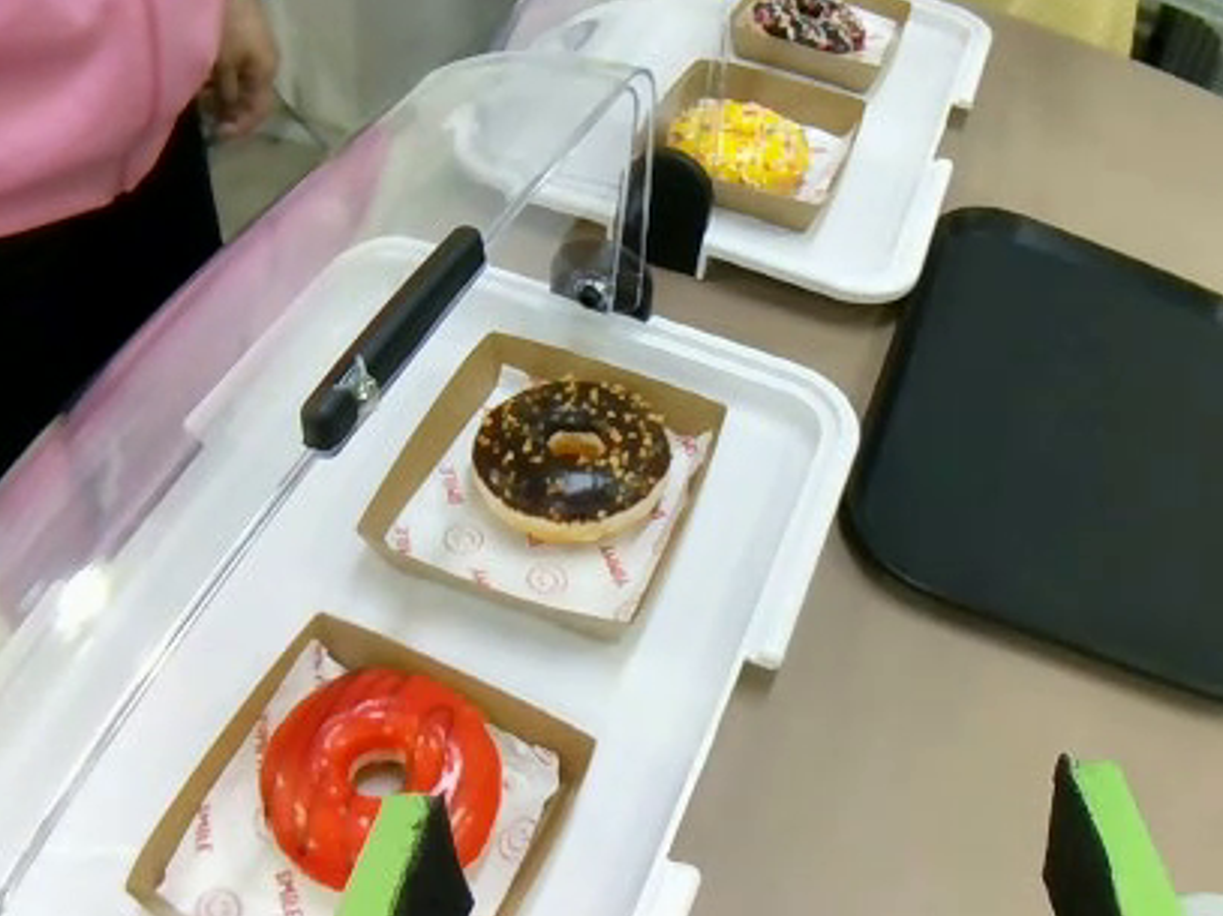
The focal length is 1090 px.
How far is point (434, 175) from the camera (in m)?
0.385
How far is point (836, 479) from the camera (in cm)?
53.5
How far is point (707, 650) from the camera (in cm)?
47.9
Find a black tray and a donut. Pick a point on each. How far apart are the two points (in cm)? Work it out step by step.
Black tray: at (1074, 467), depth ≈ 59.2 cm
Donut: at (572, 451), depth ≈ 51.3 cm
Gap in the image plane ≈ 27.6 cm
Depth gap = 59.2 − 51.3 = 7.9 cm
Distance = √(gap in the image plane² + depth gap²) = √(27.6² + 7.9²) = 28.7 cm
